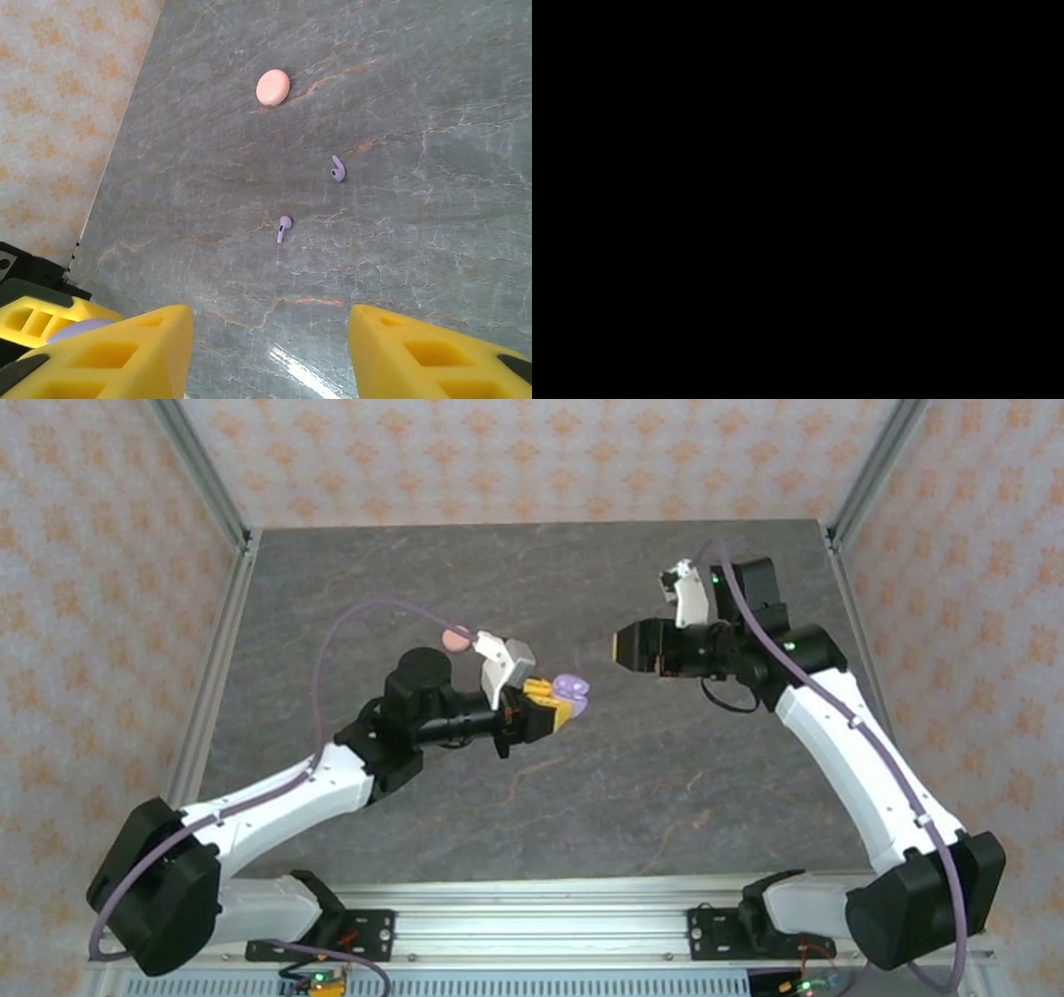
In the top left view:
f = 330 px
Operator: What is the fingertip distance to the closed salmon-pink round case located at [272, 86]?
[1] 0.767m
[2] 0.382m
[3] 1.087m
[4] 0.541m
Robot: [2] 0.382m
